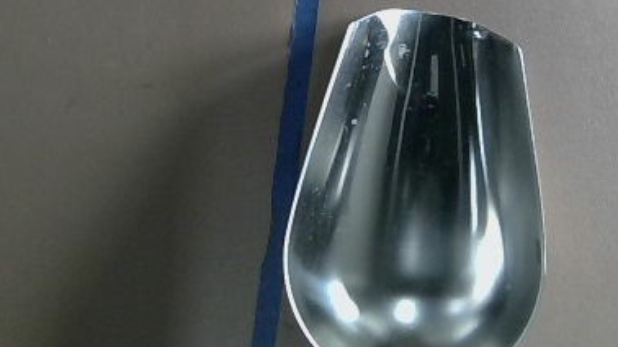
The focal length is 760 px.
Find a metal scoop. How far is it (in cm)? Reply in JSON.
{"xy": [419, 233], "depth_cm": 29.5}
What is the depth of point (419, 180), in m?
0.296
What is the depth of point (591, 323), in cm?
32.4
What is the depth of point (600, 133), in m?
0.323
